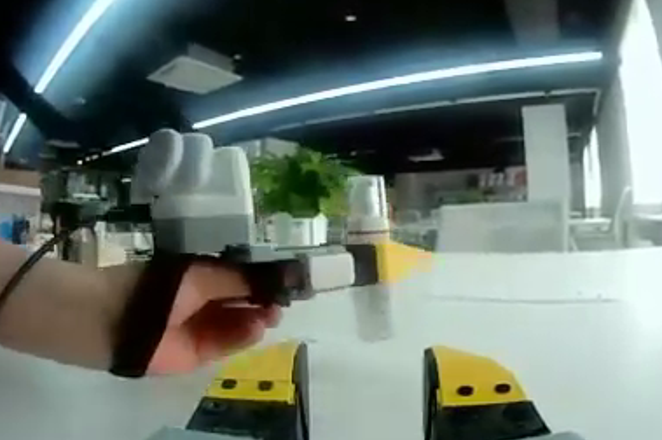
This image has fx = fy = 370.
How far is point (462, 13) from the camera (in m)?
3.127
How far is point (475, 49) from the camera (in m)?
3.706
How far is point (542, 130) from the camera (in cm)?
498.6
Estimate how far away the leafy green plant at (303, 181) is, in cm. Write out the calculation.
Actual size ≈ 18.3 cm
Edge pixels: (303, 149), (303, 217)
Size in pixels = 217 − 149 = 68 px
Distance = focal length × actual size / size in pixels = 370 × 18.3 / 68 = 99.6 cm
